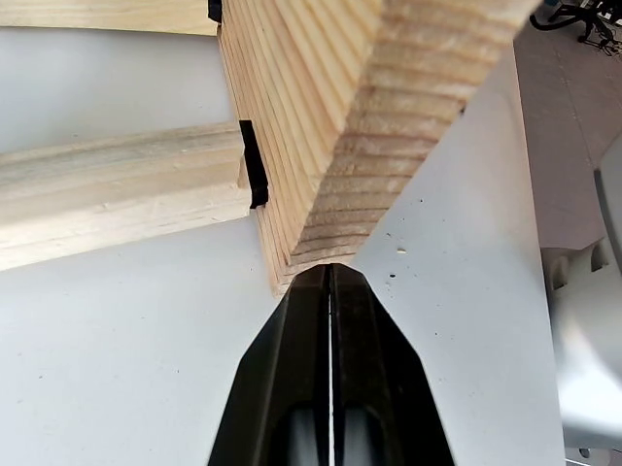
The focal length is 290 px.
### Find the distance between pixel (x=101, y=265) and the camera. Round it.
5 inches

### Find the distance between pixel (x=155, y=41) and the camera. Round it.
7 inches

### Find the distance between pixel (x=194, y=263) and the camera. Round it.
5 inches

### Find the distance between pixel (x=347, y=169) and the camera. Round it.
3 inches

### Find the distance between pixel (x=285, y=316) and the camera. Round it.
3 inches

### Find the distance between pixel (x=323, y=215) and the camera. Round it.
3 inches

